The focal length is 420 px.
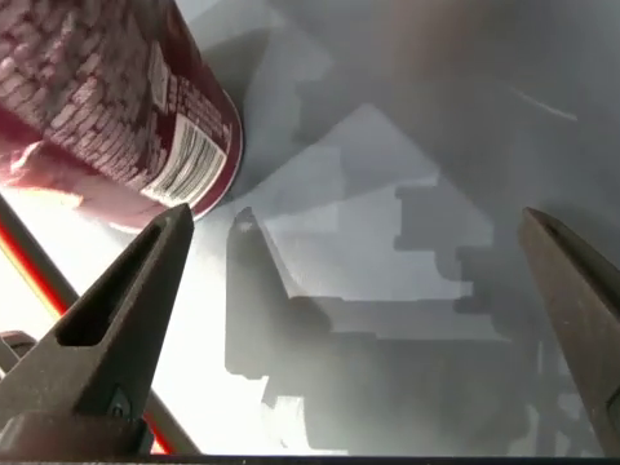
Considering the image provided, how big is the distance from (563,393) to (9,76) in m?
0.188

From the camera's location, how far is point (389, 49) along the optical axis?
18.1 centimetres

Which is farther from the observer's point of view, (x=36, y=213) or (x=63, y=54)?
(x=36, y=213)

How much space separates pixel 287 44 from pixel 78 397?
0.163 meters

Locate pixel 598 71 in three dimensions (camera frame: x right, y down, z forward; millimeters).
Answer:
(121, -67, 169)

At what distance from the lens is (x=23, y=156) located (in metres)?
0.084

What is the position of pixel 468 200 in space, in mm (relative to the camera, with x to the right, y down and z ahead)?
(65, -13, 169)

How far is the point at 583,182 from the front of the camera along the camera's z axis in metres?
0.165

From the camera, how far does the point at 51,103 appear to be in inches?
3.08

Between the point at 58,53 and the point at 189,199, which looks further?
the point at 189,199

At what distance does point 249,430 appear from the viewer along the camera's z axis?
164 millimetres

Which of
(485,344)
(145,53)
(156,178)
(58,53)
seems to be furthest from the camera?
(485,344)

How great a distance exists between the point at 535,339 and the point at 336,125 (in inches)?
4.59

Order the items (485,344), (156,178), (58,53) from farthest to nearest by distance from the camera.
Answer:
(485,344) → (156,178) → (58,53)

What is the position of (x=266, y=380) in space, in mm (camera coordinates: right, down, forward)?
(-17, 58, 166)

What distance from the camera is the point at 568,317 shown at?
0.316 ft

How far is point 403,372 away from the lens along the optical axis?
161mm

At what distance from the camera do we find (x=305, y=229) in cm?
17.3

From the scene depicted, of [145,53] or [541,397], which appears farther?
[541,397]

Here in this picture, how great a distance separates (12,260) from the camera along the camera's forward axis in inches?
7.16

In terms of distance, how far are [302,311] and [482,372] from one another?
2.87 inches

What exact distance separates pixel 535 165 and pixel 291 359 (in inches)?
4.96

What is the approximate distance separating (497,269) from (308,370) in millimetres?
85
